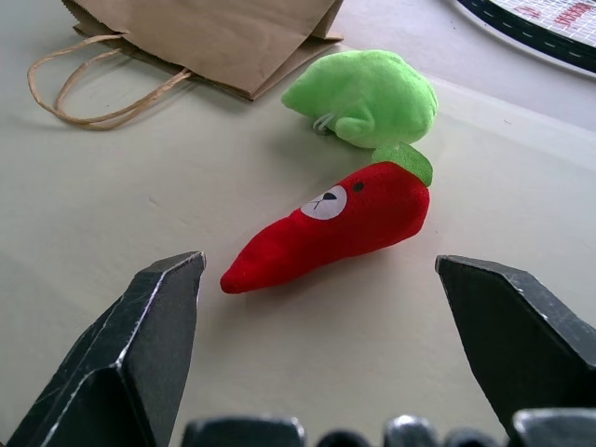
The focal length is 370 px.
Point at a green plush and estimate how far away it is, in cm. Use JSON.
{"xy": [365, 95], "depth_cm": 21.9}
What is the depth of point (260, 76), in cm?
26.4
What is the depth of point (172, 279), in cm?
8.0
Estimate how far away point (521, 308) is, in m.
0.07
